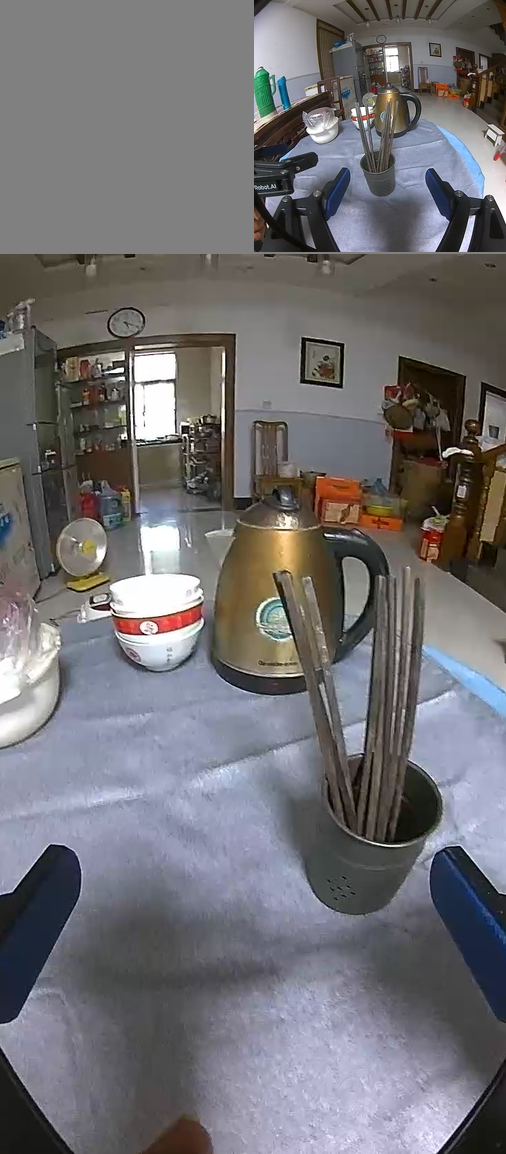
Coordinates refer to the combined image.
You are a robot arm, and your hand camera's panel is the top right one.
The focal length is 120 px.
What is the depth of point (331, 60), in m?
2.31
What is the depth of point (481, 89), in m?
2.05
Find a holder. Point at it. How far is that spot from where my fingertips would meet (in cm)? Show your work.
Where the fingertips would meet: pixel (387, 169), depth ≈ 12.9 cm
Holder: pixel (379, 179), depth ≈ 25.0 cm
Forward = object depth − fingertip depth = 25.0 − 12.9 = 12.1 cm
Right of the fingertips ≈ -1.7 cm
Down from the fingertips ≈ 5.8 cm
Distance = √(forward² + right² + down²) = √(12.1² + (-1.7)² + 5.8²) = 13.5 cm
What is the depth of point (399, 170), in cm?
36.7
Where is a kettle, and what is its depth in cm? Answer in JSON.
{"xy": [401, 113], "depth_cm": 49.3}
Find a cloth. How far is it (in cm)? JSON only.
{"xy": [423, 153], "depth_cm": 42.4}
